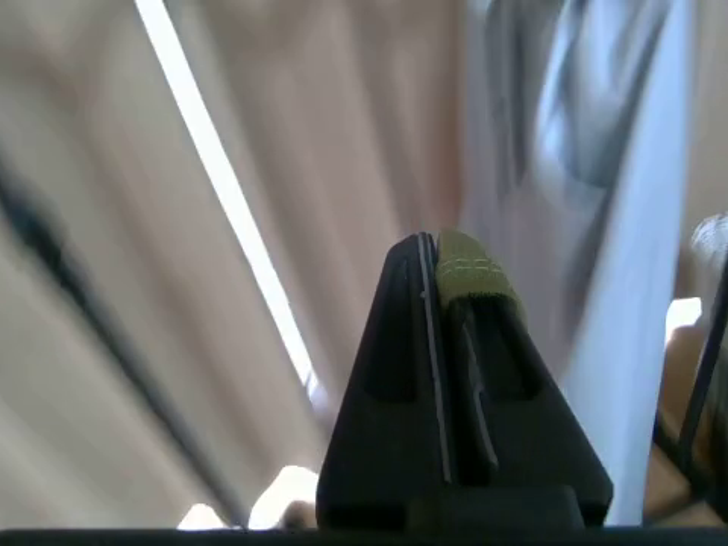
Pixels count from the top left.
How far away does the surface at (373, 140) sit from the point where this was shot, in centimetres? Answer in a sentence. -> The surface at (373, 140) sits about 65 centimeters away.
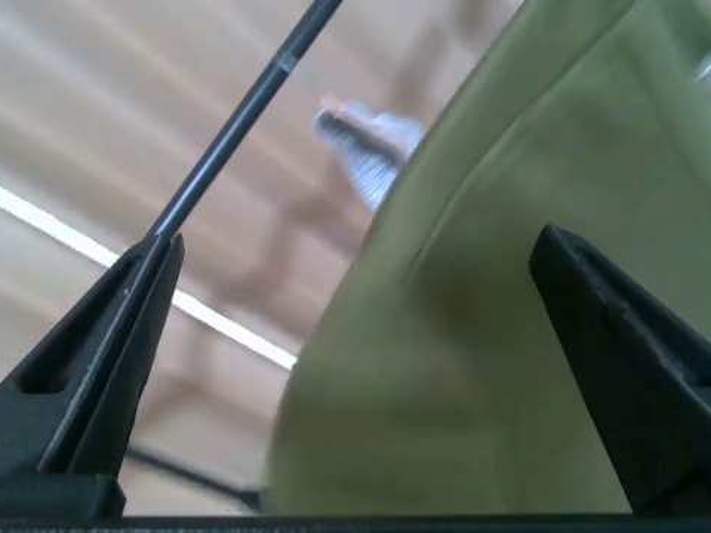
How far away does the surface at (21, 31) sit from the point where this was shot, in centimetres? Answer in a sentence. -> The surface at (21, 31) sits about 53 centimeters away.
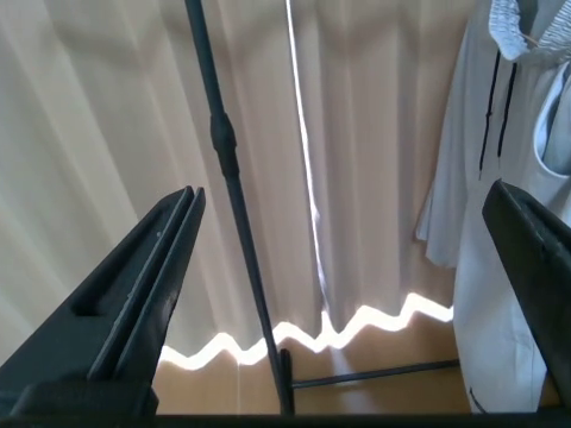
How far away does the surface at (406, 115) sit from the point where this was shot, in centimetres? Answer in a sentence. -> The surface at (406, 115) sits about 80 centimeters away.
